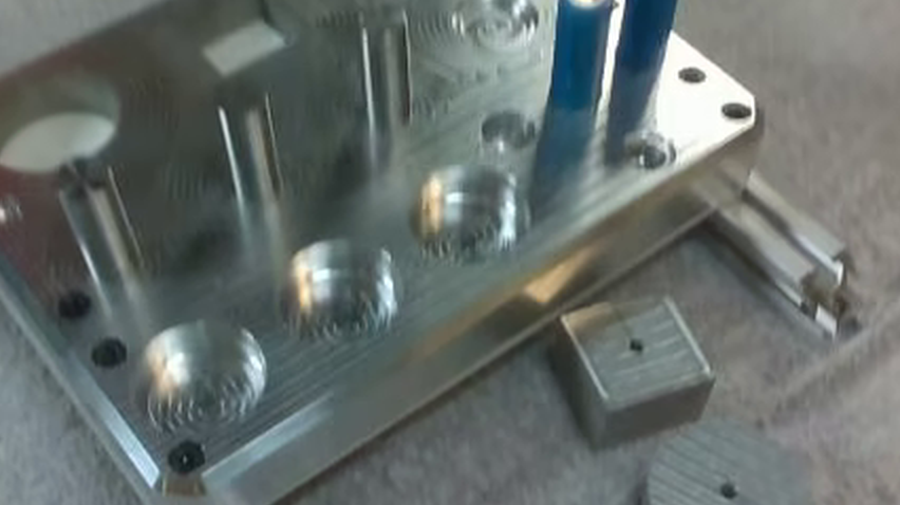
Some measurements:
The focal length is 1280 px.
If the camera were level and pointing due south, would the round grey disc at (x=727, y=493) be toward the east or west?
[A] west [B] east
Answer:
A
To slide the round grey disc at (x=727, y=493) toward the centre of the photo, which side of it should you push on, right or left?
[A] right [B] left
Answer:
A
